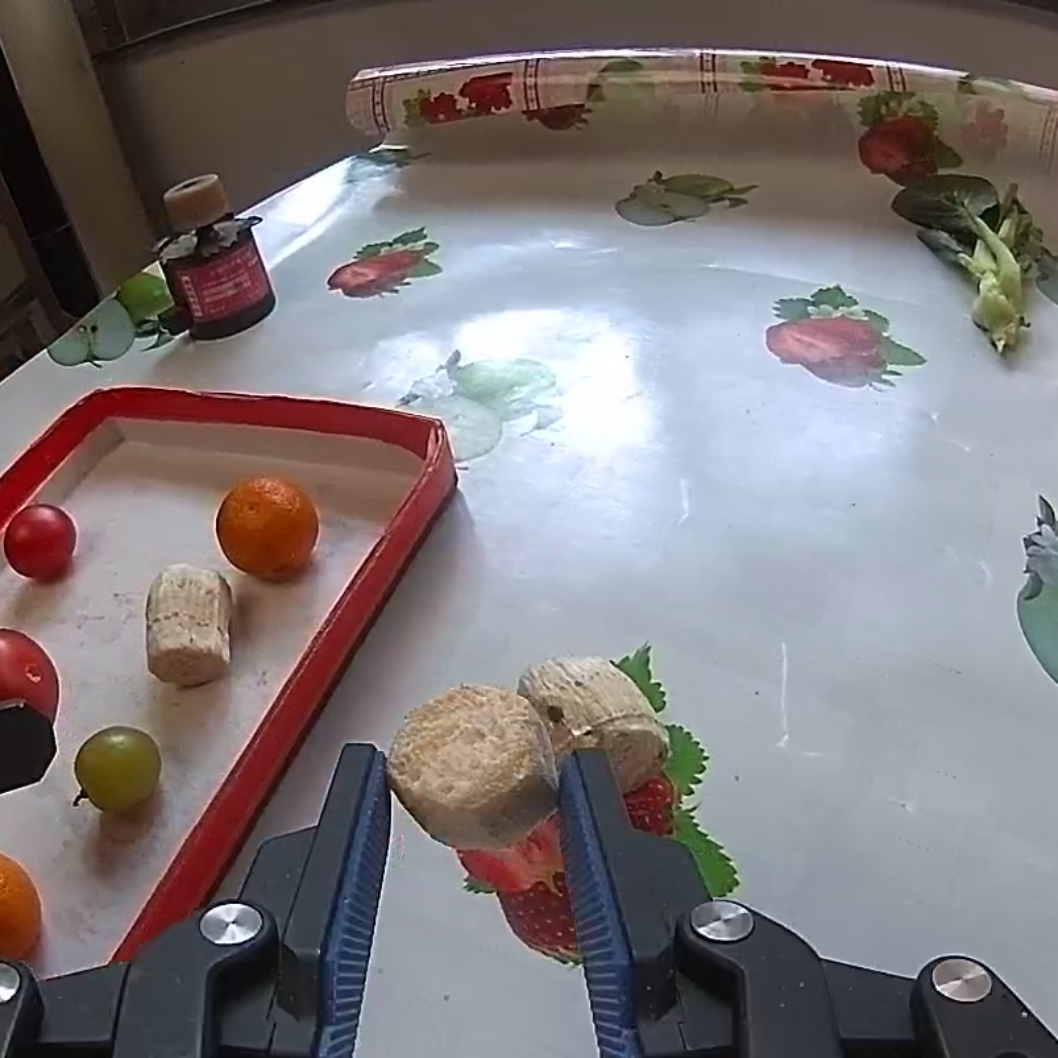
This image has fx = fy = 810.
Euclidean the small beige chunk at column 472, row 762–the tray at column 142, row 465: 30.1 centimetres.
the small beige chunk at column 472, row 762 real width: 2.4 centimetres.
